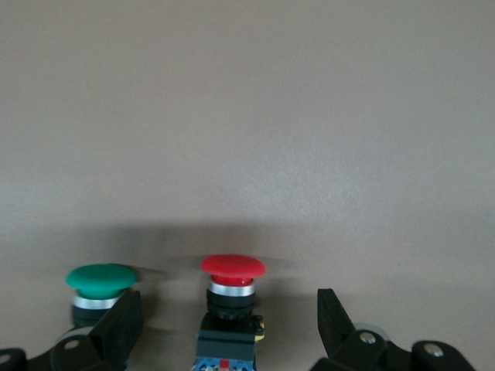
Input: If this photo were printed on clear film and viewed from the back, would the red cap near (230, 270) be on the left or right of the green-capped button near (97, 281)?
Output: left
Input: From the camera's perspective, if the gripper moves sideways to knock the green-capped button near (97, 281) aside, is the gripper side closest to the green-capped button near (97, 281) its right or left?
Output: left
